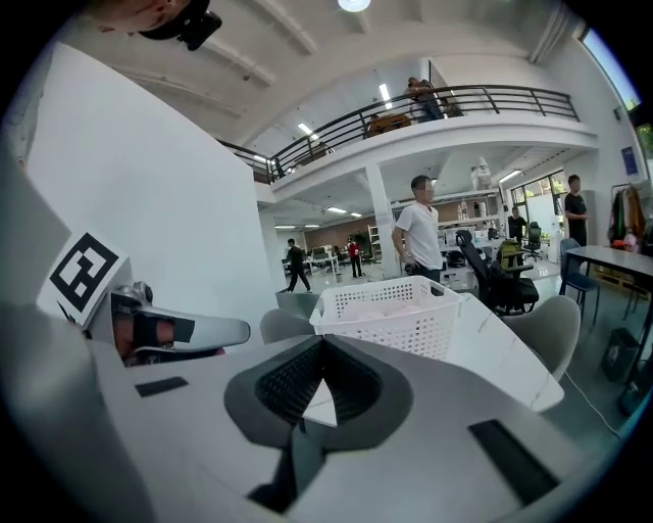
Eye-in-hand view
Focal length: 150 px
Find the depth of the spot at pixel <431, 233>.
About 123 centimetres.

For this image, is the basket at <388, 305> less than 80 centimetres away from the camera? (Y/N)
Y.

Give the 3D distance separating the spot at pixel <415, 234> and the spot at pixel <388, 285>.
Around 97 centimetres.

